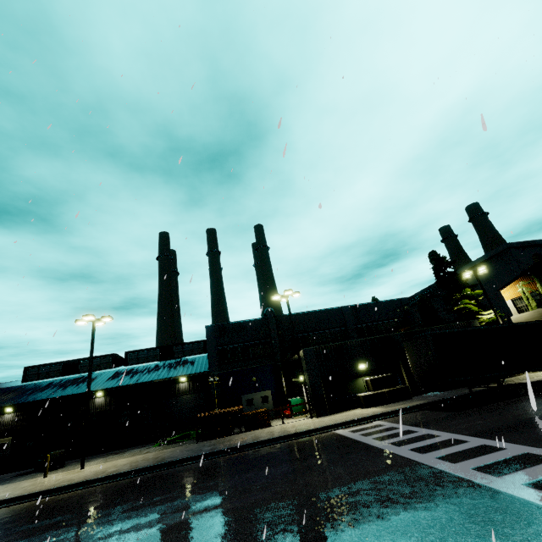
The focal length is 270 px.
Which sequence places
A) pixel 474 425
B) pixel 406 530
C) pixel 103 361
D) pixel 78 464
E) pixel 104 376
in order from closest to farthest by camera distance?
1. pixel 406 530
2. pixel 474 425
3. pixel 78 464
4. pixel 104 376
5. pixel 103 361

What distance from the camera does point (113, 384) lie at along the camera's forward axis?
92.7 feet

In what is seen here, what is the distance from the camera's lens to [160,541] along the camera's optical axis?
21.1 feet

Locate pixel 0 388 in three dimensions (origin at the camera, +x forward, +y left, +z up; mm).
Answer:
(31109, 31061, -13465)

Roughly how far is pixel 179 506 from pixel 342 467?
17.7ft

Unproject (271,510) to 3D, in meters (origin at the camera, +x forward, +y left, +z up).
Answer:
(6.96, -0.01, -6.15)

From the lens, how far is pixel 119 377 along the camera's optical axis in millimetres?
30281

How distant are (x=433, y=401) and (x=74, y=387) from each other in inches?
1313

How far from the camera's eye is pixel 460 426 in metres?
11.4

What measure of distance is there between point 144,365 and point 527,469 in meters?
35.8

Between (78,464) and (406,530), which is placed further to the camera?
(78,464)

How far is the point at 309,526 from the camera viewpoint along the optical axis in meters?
5.84

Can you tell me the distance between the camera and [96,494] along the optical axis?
1180 centimetres

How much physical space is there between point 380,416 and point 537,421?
26.0 ft

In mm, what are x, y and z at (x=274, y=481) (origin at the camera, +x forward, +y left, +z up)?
(9055, -127, -7032)

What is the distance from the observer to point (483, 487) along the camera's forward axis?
6.06 m

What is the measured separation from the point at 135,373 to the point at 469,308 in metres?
36.4

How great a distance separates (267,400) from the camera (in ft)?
90.5

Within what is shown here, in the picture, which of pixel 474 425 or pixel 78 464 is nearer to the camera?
pixel 474 425

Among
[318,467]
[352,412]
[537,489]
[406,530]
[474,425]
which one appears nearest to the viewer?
[406,530]

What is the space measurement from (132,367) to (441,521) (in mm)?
35825

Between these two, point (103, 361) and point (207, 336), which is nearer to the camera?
point (207, 336)

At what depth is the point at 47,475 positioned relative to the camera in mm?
18500
